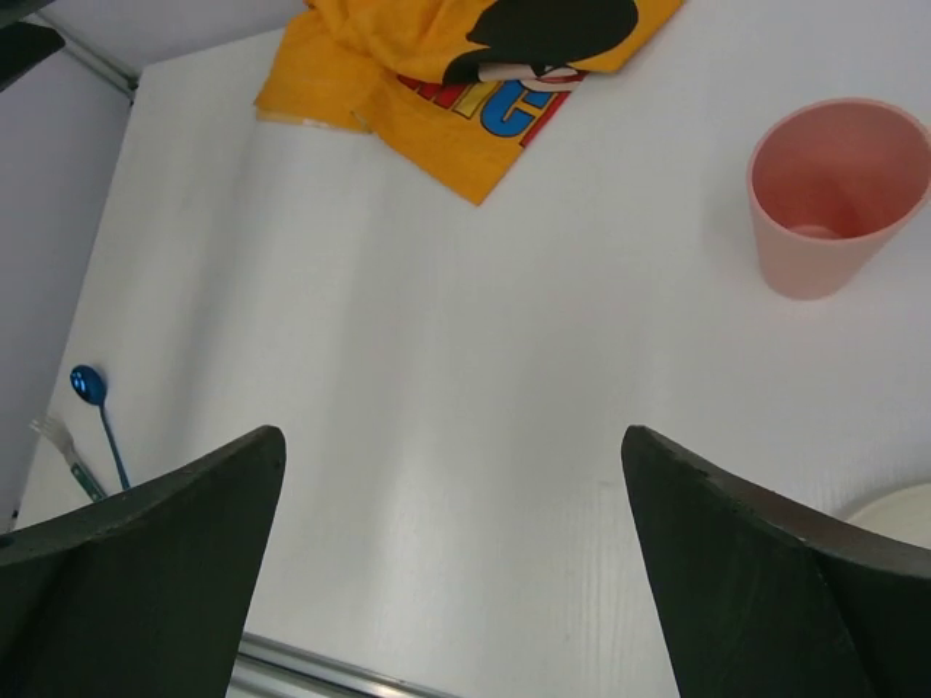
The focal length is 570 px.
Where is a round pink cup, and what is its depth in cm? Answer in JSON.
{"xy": [838, 175], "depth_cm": 35.3}
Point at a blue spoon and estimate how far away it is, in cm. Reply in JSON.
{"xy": [89, 384], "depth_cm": 68.4}
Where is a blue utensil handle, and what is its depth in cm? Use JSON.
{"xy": [121, 471], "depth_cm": 64.3}
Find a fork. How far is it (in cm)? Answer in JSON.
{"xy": [47, 425], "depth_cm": 71.4}
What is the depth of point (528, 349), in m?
0.480
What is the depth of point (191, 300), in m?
0.668
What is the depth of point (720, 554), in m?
0.093
